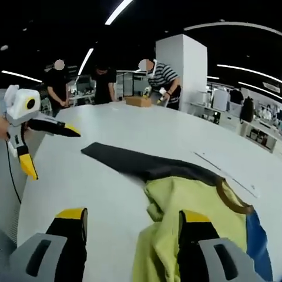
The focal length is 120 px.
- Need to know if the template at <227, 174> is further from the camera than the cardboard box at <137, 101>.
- No
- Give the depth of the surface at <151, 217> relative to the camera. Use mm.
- From where the picture was taken, the surface at <151, 217> is about 196mm away.
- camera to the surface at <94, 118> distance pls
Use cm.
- In camera coordinates, the surface at <94, 118> has a depth of 85.1cm.
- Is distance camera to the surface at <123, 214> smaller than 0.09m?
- No
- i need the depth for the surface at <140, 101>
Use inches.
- Seen from the camera, the surface at <140, 101> lies at a depth of 51.2in.
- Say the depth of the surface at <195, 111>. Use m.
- In camera coordinates, the surface at <195, 111> has a depth of 2.877m.
